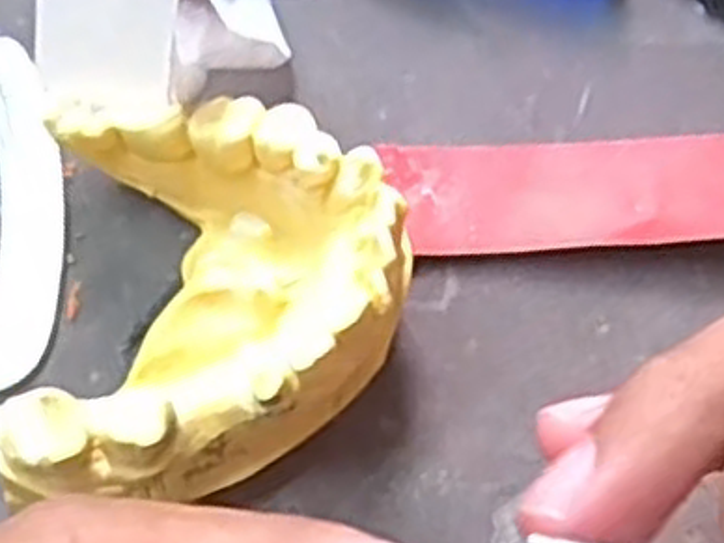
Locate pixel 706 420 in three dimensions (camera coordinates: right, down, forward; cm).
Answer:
(3.8, 1.6, 13.0)

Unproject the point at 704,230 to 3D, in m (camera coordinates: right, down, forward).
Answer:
(0.053, -0.006, 0.186)

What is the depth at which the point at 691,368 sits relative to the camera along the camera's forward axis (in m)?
0.133

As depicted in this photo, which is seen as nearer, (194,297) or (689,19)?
(194,297)

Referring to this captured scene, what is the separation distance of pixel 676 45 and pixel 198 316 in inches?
3.70

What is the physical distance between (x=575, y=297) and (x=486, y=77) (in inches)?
1.68

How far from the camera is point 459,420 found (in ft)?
0.590

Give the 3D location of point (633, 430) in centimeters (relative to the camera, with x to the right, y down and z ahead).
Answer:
(3.0, 1.7, 13.1)

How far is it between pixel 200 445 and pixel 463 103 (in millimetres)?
76

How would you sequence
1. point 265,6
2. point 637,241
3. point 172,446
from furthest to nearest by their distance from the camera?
1. point 265,6
2. point 637,241
3. point 172,446

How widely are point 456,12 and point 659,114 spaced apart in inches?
1.53

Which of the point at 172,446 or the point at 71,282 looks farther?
the point at 71,282

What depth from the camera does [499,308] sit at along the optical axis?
0.187m

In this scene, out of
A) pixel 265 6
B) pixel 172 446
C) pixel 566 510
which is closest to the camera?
pixel 566 510

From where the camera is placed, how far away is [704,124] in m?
0.201

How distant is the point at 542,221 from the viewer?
190 mm

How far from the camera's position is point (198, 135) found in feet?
0.583

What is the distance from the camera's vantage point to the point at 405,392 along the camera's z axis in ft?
0.596

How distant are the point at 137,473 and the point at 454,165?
0.072m

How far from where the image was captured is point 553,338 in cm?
18.5

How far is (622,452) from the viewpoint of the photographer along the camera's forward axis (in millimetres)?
130

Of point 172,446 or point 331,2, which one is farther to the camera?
point 331,2

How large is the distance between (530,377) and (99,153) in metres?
0.074
